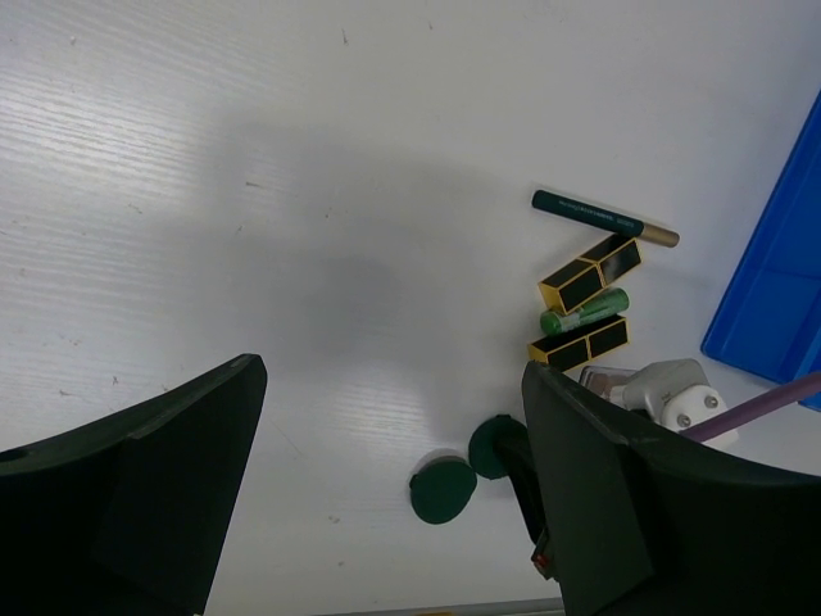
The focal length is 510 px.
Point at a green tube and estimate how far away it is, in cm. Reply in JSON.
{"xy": [613, 300], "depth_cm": 37.4}
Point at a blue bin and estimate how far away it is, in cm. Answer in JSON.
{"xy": [765, 327], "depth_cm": 39.6}
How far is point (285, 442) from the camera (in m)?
0.330
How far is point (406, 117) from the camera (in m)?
0.301
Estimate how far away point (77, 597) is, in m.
0.068
